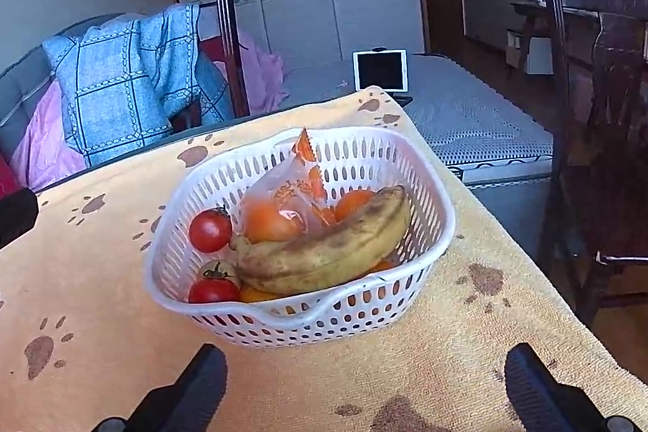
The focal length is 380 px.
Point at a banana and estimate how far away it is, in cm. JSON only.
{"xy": [323, 260], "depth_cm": 18.8}
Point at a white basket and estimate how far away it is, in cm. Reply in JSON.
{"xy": [354, 156], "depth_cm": 28.7}
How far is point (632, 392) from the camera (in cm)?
14.7
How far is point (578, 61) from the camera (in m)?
2.428
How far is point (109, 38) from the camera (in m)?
0.605
